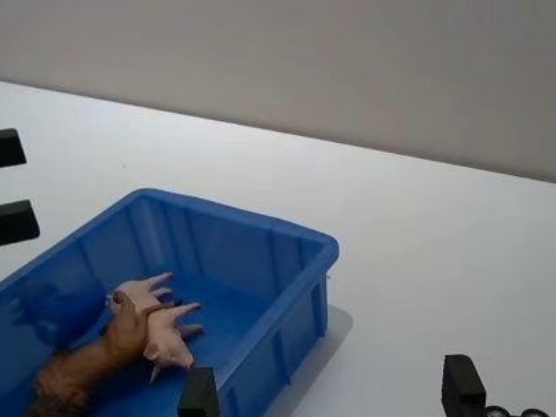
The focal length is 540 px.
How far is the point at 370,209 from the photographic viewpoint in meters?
0.503

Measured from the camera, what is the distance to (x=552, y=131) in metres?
0.495

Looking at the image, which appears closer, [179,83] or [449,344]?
[449,344]

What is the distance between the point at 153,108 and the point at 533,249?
1.725 feet

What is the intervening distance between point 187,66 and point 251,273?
37.5 cm

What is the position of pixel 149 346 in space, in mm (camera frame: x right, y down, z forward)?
(-81, 88, 345)

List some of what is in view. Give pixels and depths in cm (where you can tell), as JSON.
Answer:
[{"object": "lion", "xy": [69, 384], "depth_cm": 32.7}, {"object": "box", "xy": [289, 269]}, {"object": "pig", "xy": [153, 321], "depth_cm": 36.1}]

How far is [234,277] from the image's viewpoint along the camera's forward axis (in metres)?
0.416

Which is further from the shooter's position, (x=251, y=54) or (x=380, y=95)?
(x=251, y=54)

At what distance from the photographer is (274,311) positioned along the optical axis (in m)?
0.301

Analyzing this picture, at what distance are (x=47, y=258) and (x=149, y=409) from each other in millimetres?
120

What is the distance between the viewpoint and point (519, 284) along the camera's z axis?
40.0 cm

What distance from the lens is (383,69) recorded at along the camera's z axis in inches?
21.86

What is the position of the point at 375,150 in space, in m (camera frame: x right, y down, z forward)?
(0.109, -0.064, 0.607)

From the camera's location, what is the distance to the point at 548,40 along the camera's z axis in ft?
1.504

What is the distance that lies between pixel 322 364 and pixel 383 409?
2.04 inches

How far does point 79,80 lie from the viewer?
0.815 metres

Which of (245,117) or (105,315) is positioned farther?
(245,117)
